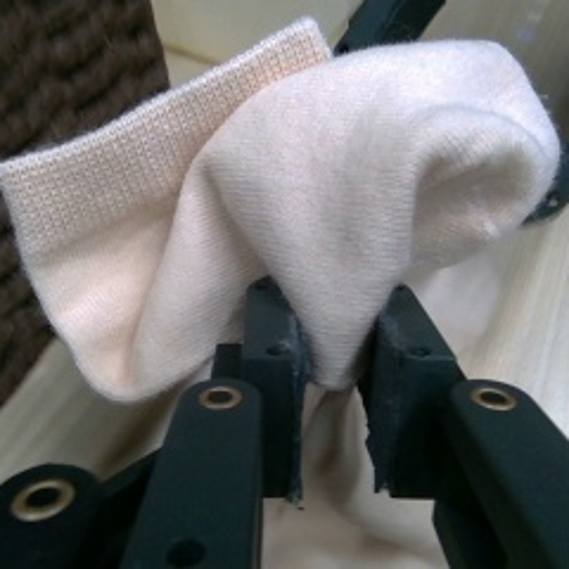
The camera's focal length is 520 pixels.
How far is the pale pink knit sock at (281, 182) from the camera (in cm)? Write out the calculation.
True span ~ 5.4 cm
Endpoints: (225, 64), (360, 347)
Span in the image = sqrt((360 - 225)**2 + (347 - 64)**2) = 314 px
Depth = focal length * true span / span in the image = 520 * 5.4 / 314 = 8.9 cm
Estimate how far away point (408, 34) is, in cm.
14.5
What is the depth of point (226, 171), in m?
0.088
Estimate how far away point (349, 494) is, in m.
0.147
